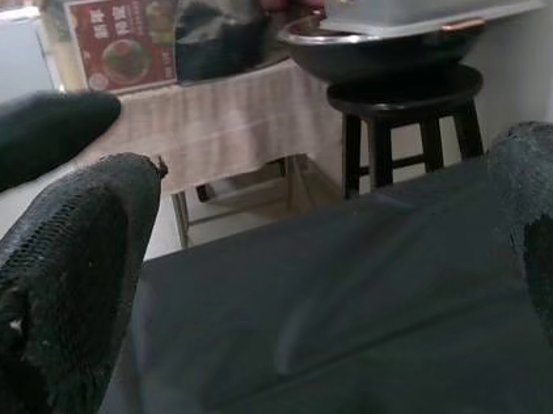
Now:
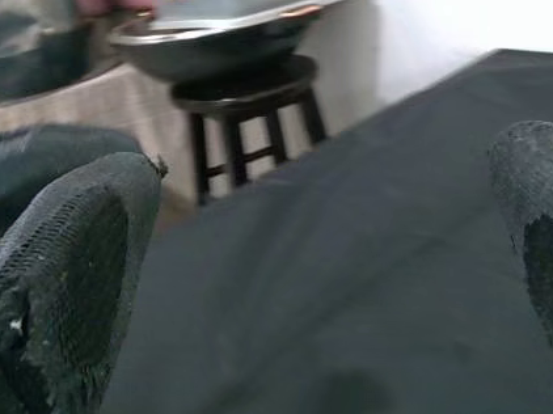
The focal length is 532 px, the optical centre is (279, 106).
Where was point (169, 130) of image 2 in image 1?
[328, 124]
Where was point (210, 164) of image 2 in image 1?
[360, 163]
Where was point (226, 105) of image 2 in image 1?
[377, 110]
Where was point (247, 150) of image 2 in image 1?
[395, 155]
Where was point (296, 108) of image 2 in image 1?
[452, 120]
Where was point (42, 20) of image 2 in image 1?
[226, 12]
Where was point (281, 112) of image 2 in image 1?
[440, 121]
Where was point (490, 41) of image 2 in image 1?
out of view
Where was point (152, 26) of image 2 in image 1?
[320, 26]
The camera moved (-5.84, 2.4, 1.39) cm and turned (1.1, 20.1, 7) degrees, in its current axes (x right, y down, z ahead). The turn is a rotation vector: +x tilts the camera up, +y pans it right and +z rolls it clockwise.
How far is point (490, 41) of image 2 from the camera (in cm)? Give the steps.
Same point in image 1: out of view, so can't triangulate
Depth by eye ≈ 76.4 cm
